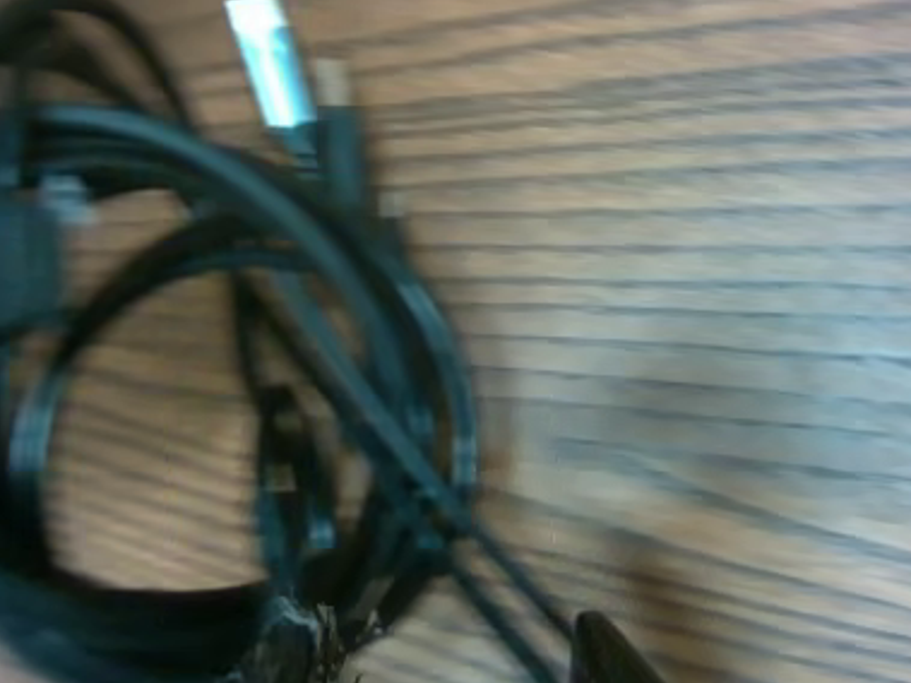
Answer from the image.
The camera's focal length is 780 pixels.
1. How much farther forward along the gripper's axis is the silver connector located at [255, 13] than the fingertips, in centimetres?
About 12.5 cm
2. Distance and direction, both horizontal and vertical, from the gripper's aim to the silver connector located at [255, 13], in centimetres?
Left: 4.9 cm / up: 7.0 cm
